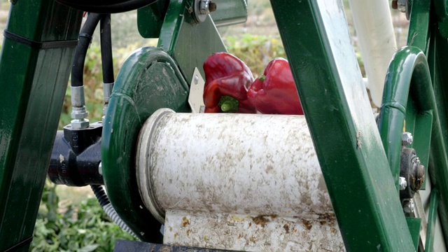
The camera is separated from the surface at (385, 177) by 4.0 feet.
The camera is separated from the red bell pepper at pixel (227, 85) by 5.5 feet.
The camera is separated from the metal bracket at pixel (197, 92) by 5.7 feet.
The camera is separated from the surface at (347, 78) by 3.9 feet.
The camera is separated from the surface at (33, 71) by 4.3 feet.
The camera is separated from the surface at (197, 60) by 5.8 feet.
